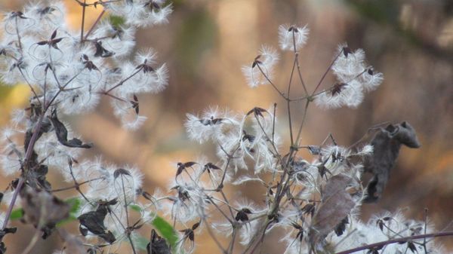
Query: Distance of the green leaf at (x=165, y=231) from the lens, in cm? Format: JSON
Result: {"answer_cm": 79.1}
